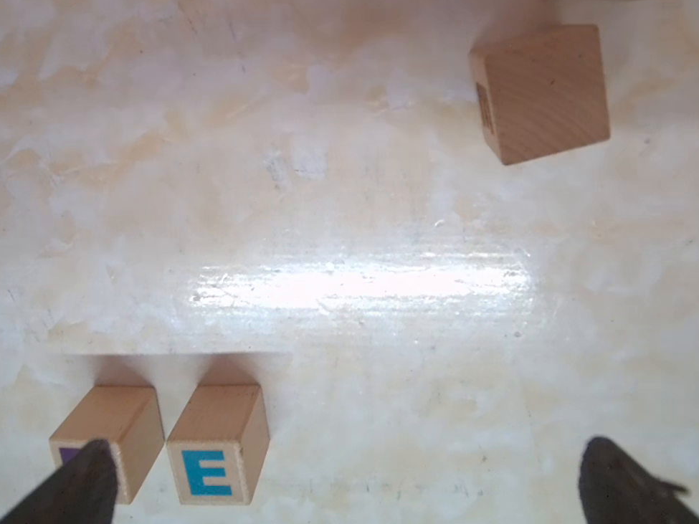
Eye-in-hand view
Camera-to-pixel (268,70) range? I need it in centimetres. Number only.
16.0
Depth to pixel (69,426), please. I need it in centimetres. Number only.
19.7
Find which of pixel (633,34) and pixel (138,130) lies farther from the camera.
pixel (138,130)
Estimate depth: pixel (510,229). I need it in centimetres. Number only.
17.5
What's the camera's distance to pixel (43,31)? I need it in centimetres. Number only.
16.1
What's the range from the camera to pixel (692,233)? I need it in centimetres. Number only.
17.0
